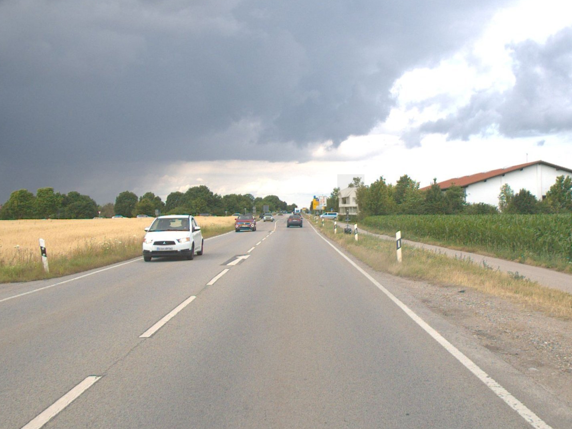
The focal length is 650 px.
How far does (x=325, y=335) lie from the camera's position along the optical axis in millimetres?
8182

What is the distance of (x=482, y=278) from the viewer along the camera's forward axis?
13389mm

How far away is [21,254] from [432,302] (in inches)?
518

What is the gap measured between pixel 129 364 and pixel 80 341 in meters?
1.66

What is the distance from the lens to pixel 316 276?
52.4 feet

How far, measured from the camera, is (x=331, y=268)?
18.3 m

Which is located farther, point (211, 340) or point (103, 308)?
point (103, 308)

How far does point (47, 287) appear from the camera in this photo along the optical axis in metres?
14.8

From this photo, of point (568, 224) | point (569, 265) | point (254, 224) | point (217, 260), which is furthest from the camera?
point (254, 224)

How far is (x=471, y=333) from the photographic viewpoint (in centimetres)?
837

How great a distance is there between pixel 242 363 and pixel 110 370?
1289 mm

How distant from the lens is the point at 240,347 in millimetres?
7552

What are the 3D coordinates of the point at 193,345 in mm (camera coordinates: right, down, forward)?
(-1069, 1438, 7532)

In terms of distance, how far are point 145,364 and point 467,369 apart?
3.21 meters

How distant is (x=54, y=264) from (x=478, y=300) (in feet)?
40.1

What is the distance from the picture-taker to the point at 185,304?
10.9 meters

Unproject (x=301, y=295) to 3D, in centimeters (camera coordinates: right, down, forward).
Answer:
(28, 145, 1224)

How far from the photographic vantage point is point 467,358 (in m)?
6.82

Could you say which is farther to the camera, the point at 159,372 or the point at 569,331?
the point at 569,331

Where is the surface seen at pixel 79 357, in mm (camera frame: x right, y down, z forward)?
(-2211, 1458, 7039)

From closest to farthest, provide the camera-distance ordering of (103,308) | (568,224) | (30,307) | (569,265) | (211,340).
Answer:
(211,340)
(103,308)
(30,307)
(569,265)
(568,224)

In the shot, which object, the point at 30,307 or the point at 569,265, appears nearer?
the point at 30,307

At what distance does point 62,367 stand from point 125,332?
5.94ft
